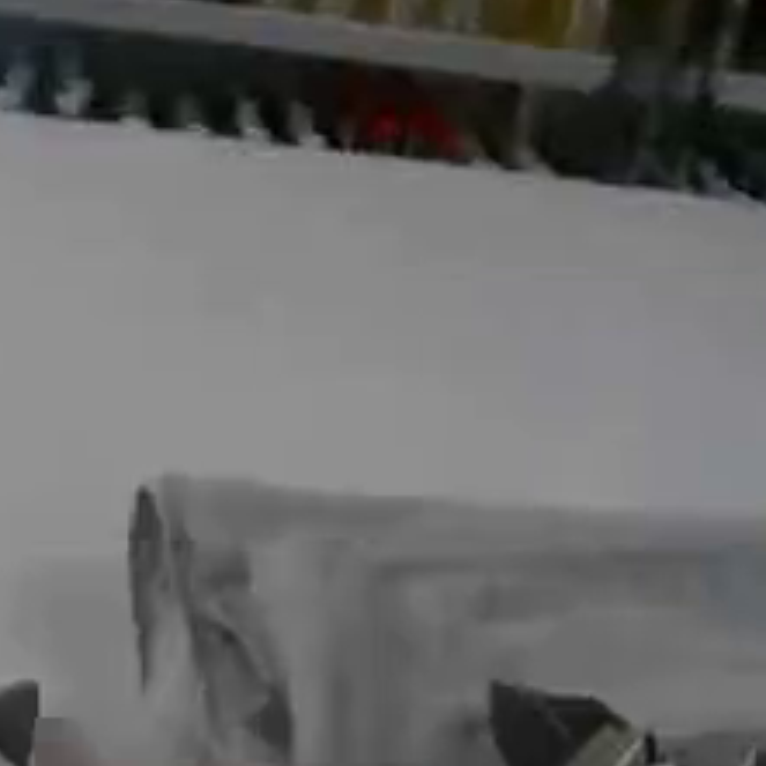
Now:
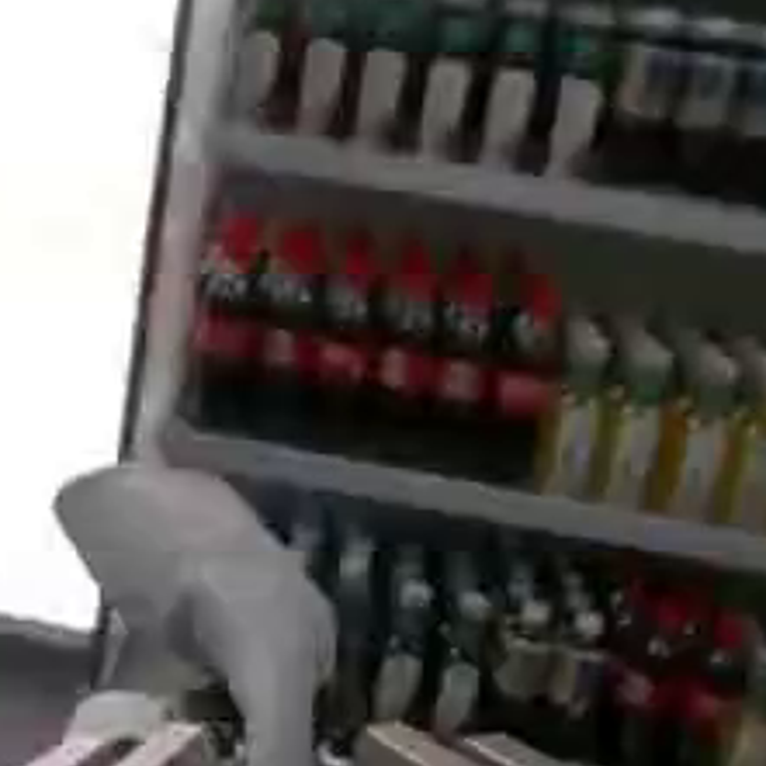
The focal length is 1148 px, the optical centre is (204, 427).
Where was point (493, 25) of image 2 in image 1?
out of view
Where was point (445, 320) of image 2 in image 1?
out of view
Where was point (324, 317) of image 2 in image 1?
out of view
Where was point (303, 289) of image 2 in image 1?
out of view
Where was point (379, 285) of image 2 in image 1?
out of view
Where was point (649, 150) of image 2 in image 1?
out of view
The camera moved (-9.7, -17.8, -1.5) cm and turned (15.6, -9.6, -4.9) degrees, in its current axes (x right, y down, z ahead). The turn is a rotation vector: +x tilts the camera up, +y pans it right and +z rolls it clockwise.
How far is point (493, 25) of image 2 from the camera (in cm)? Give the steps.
Same point in image 1: out of view, so can't triangulate
Depth by eye ≈ 128.8 cm
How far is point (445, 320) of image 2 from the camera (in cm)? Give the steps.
Same point in image 1: out of view, so can't triangulate
Depth by eye ≈ 134.0 cm
